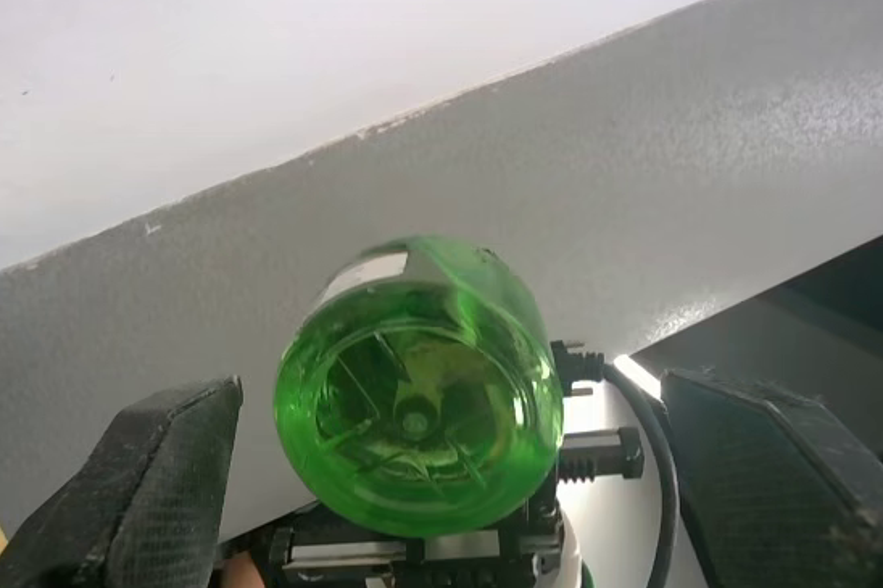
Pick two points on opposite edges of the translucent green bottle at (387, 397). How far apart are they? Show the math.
Real span: about 4.6 cm
Opposite edges: (277, 427), (549, 354)
Apparent span = sqrt((549 - 277)^2 + (427 - 354)^2) = 282 px
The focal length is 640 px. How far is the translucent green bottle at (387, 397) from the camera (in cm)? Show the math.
Distance from the camera = focal length * real span / apparent span = 640 * 4.6 / 282 = 10.4 cm
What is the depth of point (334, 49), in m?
0.433
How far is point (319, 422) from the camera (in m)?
0.104
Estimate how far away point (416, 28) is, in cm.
45.5
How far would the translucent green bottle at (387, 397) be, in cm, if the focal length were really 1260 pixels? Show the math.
Distance from the camera = focal length * real span / apparent span = 1260 * 4.6 / 282 = 20.6 cm
